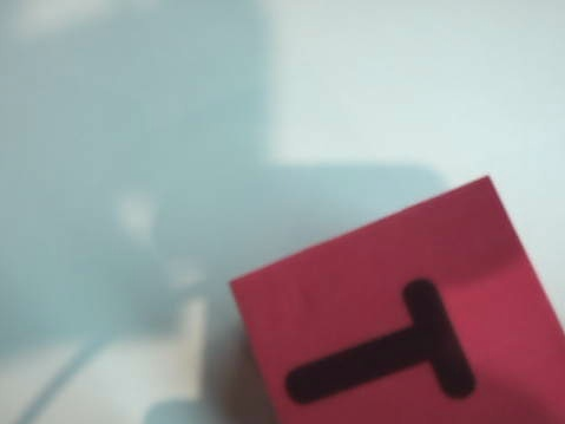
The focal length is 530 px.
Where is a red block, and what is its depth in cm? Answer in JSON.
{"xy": [426, 383], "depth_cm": 9.1}
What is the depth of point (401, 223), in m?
0.10
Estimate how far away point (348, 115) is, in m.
0.15
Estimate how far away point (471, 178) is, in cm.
14.5
